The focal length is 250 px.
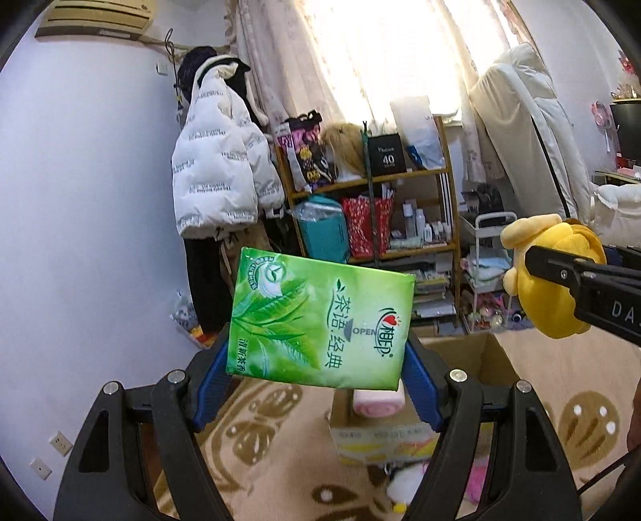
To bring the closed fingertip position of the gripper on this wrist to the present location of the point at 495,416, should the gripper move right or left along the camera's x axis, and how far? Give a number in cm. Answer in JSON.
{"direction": "right", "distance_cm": 6.1}

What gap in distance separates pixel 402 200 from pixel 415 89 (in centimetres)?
55.2

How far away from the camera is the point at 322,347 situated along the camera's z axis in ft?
0.291

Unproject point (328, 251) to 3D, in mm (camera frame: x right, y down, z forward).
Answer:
(46, -40, 1019)

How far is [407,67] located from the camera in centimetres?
82.4

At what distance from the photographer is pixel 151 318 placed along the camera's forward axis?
0.910 metres

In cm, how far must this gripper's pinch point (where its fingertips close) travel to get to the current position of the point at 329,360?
4.3

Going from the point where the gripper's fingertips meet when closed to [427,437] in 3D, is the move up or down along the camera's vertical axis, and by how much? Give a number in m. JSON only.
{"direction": "down", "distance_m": 0.172}

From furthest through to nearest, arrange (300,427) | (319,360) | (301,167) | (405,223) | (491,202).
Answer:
(405,223)
(301,167)
(491,202)
(300,427)
(319,360)

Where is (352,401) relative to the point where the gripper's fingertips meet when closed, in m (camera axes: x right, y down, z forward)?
(0.061, 0.205, 0.241)

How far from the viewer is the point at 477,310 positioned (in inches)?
37.74

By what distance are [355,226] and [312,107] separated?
625 mm

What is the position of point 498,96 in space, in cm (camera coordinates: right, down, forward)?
(62.5, -56.8, 53.0)

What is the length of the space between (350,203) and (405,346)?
942mm

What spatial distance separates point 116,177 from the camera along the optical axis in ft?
2.529

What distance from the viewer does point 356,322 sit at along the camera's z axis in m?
0.091

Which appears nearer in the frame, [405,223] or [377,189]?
[377,189]

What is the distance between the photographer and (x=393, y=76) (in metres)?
0.857

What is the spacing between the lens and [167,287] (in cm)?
100.7

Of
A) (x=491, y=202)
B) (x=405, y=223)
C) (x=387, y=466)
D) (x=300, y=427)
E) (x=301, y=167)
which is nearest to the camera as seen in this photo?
(x=387, y=466)

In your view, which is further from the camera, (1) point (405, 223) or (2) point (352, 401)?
(1) point (405, 223)

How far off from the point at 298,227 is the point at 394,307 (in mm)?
959

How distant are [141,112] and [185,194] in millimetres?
737

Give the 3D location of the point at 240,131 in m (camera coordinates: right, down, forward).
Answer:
(-0.290, -0.493, 0.814)

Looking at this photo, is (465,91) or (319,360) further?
(465,91)

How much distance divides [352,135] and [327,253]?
50.4cm

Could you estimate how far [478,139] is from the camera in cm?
87.2
